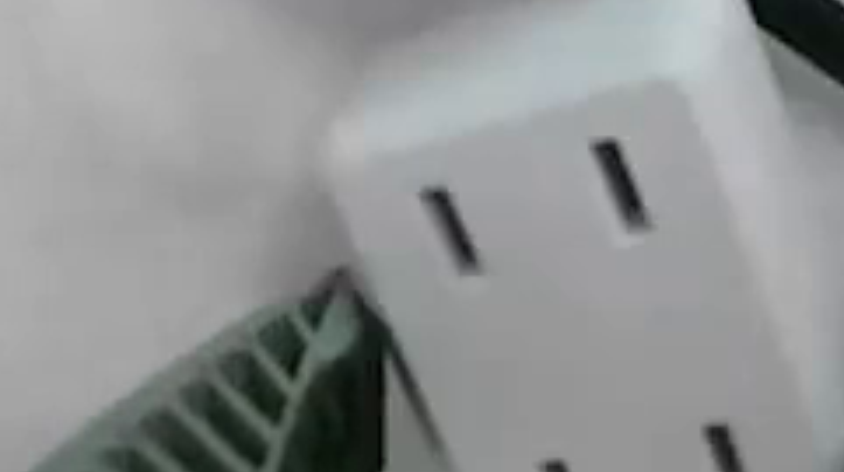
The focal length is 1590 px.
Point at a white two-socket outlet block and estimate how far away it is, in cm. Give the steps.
Position in the image: (565, 190)
Edges: (433, 422), (819, 287)
Size in pixels = √((819 − 433)² + (422 − 287)²) = 409 px
Physical size ≈ 2.7 cm
Distance = focal length × physical size / size in pixels = 1590 × 2.7 / 409 = 10.5 cm
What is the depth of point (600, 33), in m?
0.099
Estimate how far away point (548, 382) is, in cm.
10.3
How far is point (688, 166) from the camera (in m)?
0.097
